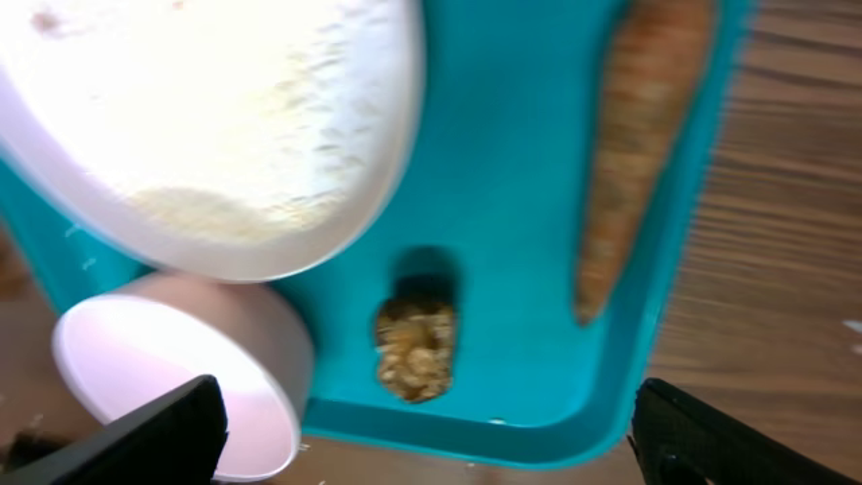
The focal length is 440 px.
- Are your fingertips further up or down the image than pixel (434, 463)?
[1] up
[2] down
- 1
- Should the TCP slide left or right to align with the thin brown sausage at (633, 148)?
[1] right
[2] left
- 1
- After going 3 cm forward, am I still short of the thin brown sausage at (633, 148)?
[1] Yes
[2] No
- 1
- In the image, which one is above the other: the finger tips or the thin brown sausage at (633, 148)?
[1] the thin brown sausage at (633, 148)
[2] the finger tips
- 1
